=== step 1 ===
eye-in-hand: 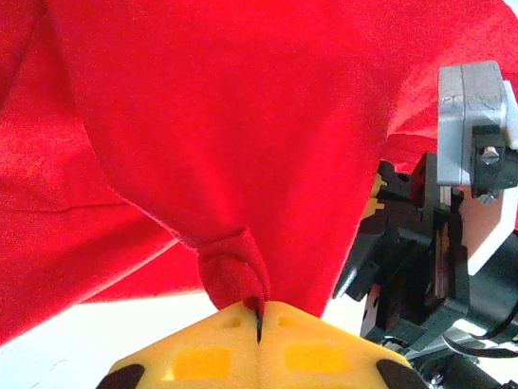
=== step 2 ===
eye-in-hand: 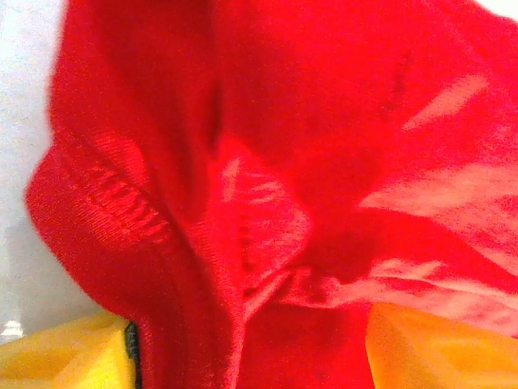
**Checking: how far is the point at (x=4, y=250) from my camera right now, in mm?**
79 millimeters

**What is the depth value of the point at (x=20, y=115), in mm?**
75 millimeters

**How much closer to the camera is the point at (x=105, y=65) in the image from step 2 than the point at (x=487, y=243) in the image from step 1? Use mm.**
87 millimeters

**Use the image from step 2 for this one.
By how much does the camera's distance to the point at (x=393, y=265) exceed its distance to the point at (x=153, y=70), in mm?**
24 millimeters

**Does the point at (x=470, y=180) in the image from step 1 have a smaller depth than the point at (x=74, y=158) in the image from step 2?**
No

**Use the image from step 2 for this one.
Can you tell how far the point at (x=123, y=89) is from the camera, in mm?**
71 millimeters

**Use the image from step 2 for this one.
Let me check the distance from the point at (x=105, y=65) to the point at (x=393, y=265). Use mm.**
80 millimeters

